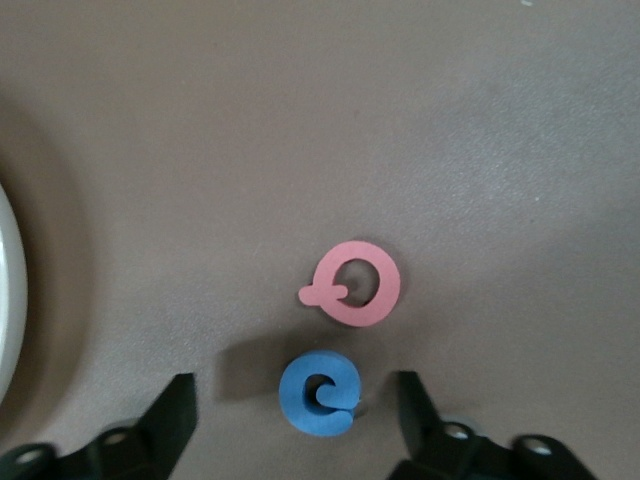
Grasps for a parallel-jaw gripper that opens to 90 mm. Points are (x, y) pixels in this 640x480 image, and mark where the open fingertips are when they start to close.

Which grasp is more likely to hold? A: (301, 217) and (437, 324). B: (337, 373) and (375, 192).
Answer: A

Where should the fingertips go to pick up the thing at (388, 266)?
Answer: [[304, 240], [412, 327]]

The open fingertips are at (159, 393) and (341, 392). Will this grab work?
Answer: No

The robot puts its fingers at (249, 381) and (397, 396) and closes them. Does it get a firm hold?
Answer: Yes

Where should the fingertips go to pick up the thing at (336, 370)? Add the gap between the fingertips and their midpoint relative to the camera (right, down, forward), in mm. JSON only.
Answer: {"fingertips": [[260, 360], [384, 418]], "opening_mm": 54, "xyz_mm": [-1, 59, 154]}

